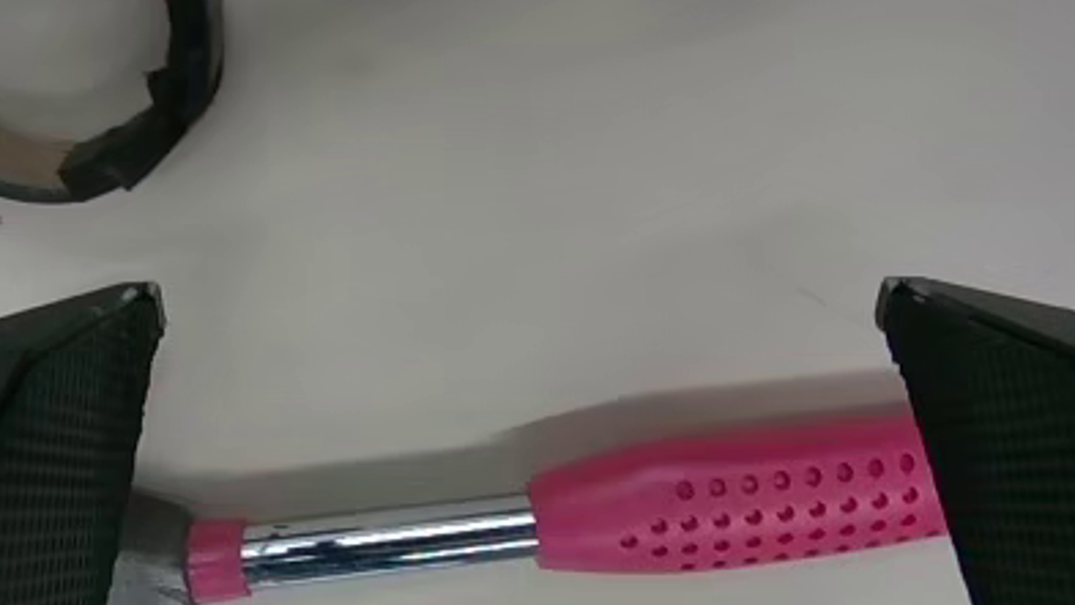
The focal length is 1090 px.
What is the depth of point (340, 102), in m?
0.150
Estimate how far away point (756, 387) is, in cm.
17.3
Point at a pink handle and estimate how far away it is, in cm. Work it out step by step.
Location: (835, 485)
Opposite edges: (728, 434), (744, 564)
Size in the image = √((744 - 728)² + (564 - 434)²) = 131 px
True size ≈ 2.0 cm
Distance from the camera = focal length × true size / size in the image = 1090 × 2.0 / 131 = 16.6 cm
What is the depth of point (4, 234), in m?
0.157
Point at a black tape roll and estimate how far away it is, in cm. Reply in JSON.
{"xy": [1, 162], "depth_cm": 14.2}
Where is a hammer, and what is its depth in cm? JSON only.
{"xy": [731, 499], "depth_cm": 16.5}
